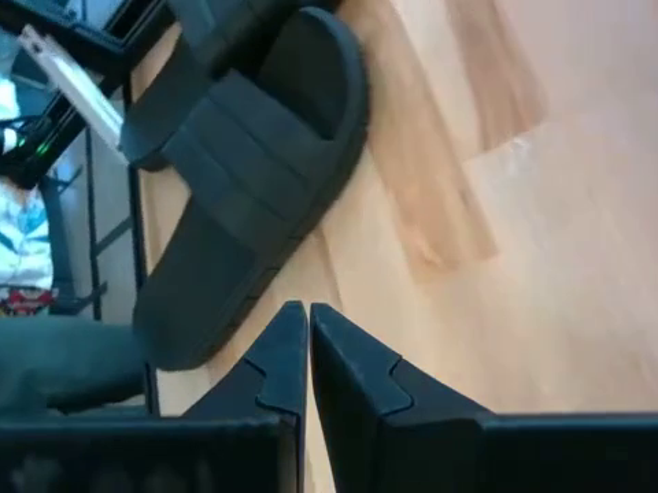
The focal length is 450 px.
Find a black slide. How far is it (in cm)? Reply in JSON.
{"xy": [263, 149], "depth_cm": 25.2}
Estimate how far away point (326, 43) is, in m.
0.263
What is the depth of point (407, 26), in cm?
25.4
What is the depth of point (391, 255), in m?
0.241
